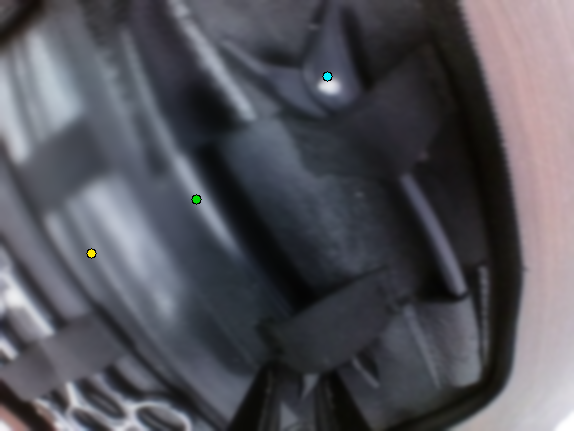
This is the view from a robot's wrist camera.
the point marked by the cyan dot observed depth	2.6 inches
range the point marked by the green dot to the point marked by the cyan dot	1.7 inches
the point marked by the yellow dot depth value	2.9 inches
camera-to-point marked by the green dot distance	2.8 inches
